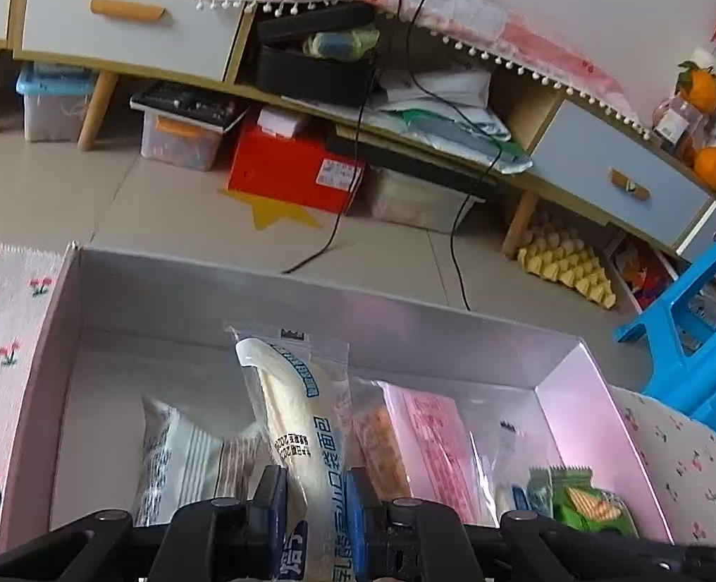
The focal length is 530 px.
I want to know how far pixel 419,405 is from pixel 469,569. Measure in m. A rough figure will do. 0.13 metres
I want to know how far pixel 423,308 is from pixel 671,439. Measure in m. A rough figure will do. 0.24 metres
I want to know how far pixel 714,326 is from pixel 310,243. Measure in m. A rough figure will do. 1.04 metres
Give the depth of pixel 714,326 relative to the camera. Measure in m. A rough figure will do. 1.12 metres
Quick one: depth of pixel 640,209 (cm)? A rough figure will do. 101 centimetres
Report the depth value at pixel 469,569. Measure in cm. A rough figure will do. 7 centimetres
